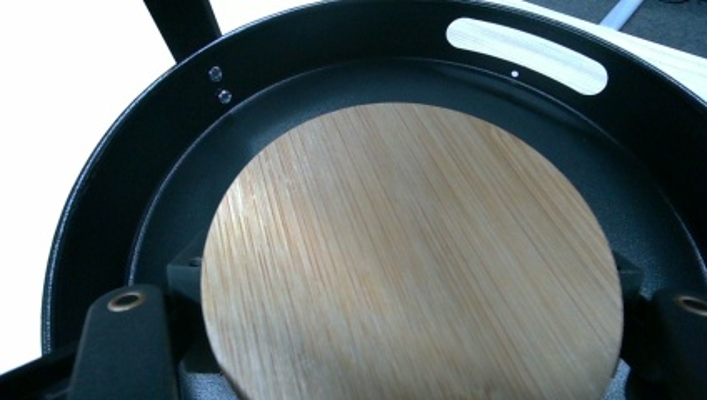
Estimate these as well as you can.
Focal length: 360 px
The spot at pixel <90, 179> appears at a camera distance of 13.0 cm.
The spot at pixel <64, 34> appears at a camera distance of 24.8 cm.
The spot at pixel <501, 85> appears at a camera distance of 21.4 cm.
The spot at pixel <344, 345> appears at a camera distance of 6.0 cm.
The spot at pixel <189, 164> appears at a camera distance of 18.1 cm.
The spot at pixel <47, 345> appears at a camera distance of 8.8 cm.
